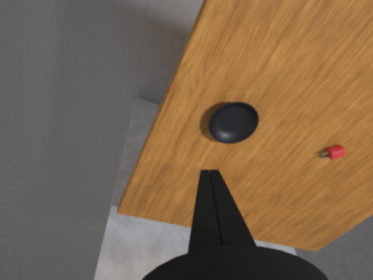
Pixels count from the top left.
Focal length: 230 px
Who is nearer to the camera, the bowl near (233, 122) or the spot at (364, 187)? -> bowl near (233, 122)
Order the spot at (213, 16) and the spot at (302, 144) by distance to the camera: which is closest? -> spot at (213, 16)
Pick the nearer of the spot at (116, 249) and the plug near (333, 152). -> plug near (333, 152)
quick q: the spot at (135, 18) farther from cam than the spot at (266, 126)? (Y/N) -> Y
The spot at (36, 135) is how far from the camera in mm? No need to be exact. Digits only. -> 1505
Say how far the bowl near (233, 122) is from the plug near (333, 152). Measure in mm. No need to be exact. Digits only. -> 249
